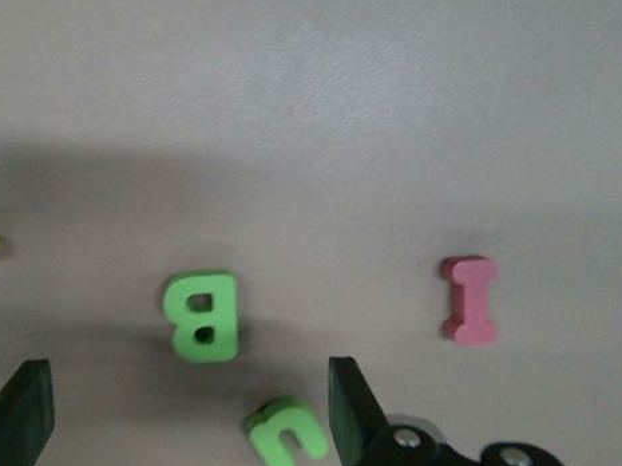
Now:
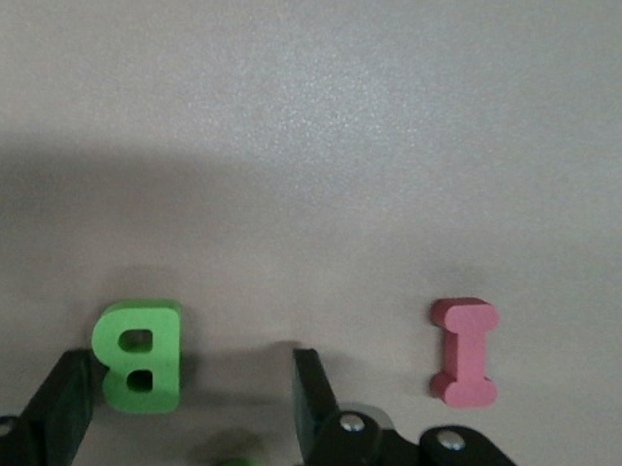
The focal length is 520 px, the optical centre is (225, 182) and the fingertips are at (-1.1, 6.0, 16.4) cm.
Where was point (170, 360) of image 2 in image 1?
[228, 318]
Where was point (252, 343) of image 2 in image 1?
[294, 301]
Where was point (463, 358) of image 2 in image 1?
[469, 305]
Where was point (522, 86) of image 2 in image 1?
[510, 75]
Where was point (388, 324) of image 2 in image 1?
[405, 281]
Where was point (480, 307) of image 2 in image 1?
[482, 262]
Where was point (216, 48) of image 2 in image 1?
[252, 58]
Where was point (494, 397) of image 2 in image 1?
[497, 335]
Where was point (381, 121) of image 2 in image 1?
[393, 111]
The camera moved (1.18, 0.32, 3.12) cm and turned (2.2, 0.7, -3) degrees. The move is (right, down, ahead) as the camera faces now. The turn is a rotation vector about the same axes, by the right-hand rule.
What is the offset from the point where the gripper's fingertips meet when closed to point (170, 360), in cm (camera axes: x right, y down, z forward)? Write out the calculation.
Same point in image 1: (228, 318)
Lens distortion: small
With the camera's turn undone = (228, 318) rotated by (-2.2, -0.7, 3) degrees = (214, 339)
Parallax in x = 214 - 170 = 44 px
Pixels from centre = 214 - 225 = -11 px
Depth = (focal length * move right - pixels from centre * move ahead) / parallax = (520 * 1.18 - (-11) * 3.12) / 44 = (613.6 - (-34.32)) / 44 = 647.92 / 44 = 14.7 cm
Right of the camera = (x - centre x) * depth / focal length = (170 - 225) * 14.7 / 520 = -1.6 cm
Down from the camera = (y - centre y) * depth / focal length = (360 - 182) * 14.7 / 520 = 5.0 cm
From the fingertips = (right, down, depth) - fingertips = (-1.6, 5.0, 14.7) - (-1.1, 6.0, 16.4) = (-0.5, -1.0, -1.7) cm
Between the fingers? maybe
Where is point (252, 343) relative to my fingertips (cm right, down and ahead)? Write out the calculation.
Same point in image 1: (294, 301)
Lens distortion: small
With the camera's turn undone = (294, 301) rotated by (-2.2, -0.7, 3) degrees = (281, 325)
Parallax in x = 281 - 252 = 29 px
Pixels from centre = 281 - 225 = 56 px
Depth = (focal length * move right - pixels from centre * move ahead) / parallax = (520 * 1.18 - 56 * 3.12) / 29 = (613.6 - 174.72) / 29 = 438.88 / 29 = 15.1 cm
Right of the camera = (x - centre x) * depth / focal length = (252 - 225) * 15.1 / 520 = 0.8 cm
Down from the camera = (y - centre y) * depth / focal length = (343 - 182) * 15.1 / 520 = 4.7 cm
From the fingertips = (right, down, depth) - fingertips = (0.8, 4.7, 15.1) - (-1.1, 6.0, 16.4) = (1.9, -1.3, -1.3) cm
Between the fingers? maybe
